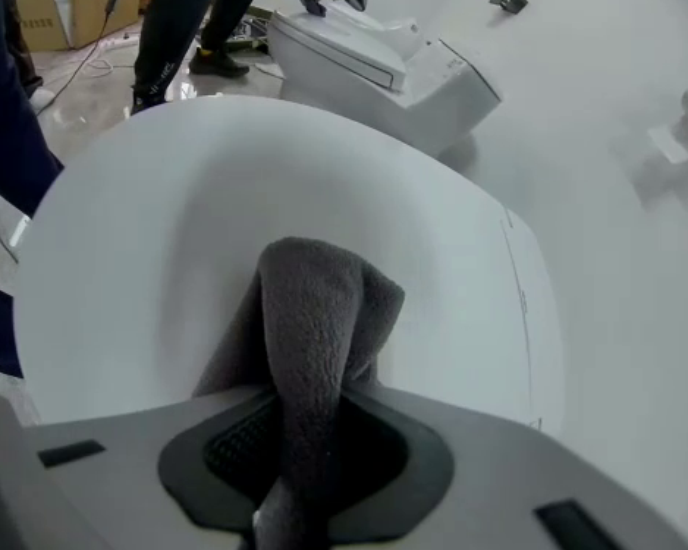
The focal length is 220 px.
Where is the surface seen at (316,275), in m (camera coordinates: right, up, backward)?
(-0.013, 0.000, -0.102)

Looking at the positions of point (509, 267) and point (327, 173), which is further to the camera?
point (509, 267)

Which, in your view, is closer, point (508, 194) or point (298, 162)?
point (298, 162)

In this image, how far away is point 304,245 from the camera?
0.106 metres

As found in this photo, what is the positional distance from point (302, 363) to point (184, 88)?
120.4 cm

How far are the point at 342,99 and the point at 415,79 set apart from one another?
26.2cm

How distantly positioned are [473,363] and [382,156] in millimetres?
221

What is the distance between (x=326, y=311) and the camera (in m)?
0.098

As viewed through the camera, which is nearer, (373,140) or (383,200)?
(383,200)

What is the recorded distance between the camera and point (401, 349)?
0.508ft

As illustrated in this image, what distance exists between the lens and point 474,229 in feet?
0.872

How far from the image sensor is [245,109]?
0.506 feet

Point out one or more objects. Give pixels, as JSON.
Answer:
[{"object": "toilet lid", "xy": [143, 251]}]

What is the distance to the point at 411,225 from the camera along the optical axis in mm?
201

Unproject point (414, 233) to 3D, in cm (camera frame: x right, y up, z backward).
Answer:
(6.4, 3.7, -20.0)

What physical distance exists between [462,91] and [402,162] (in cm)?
54.8

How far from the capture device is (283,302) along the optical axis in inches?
3.77

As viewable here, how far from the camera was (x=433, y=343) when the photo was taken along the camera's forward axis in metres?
0.172
